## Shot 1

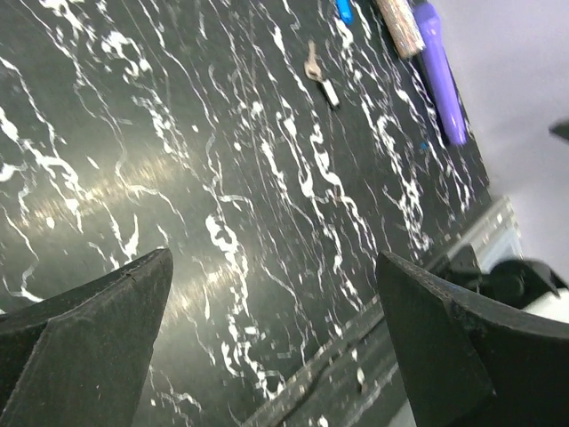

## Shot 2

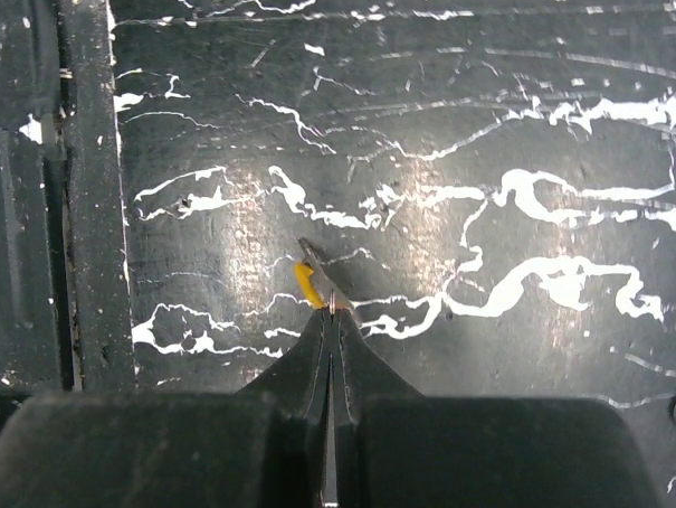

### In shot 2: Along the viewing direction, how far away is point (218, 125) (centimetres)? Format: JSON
{"value_cm": 19.4}

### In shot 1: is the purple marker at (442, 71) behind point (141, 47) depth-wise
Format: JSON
{"value": true}

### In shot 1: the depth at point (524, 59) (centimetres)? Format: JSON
{"value_cm": 58.7}

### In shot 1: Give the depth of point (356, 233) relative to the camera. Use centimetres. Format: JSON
{"value_cm": 46.5}

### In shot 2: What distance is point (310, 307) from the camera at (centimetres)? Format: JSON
{"value_cm": 20.0}

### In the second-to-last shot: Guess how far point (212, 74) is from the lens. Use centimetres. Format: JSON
{"value_cm": 36.9}

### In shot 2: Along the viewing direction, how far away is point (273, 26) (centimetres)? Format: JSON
{"value_cm": 19.0}

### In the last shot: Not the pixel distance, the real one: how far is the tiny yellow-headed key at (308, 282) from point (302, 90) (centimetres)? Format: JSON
{"value_cm": 8.4}

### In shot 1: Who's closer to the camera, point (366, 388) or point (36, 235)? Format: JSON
{"value": "point (36, 235)"}

